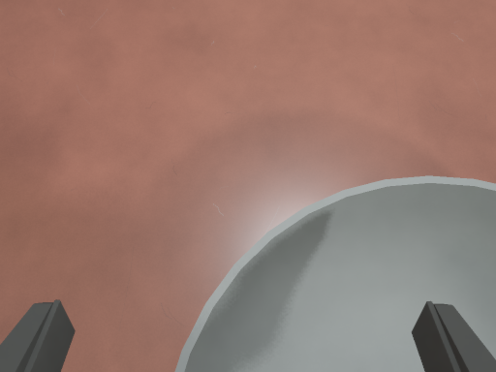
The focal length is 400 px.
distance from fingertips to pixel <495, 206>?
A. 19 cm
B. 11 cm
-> B
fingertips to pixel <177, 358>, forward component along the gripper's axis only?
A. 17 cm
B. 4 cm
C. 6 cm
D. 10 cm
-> B
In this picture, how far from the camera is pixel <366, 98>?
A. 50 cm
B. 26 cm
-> B
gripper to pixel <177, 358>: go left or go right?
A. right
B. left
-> B
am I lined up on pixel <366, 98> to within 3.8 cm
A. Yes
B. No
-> B
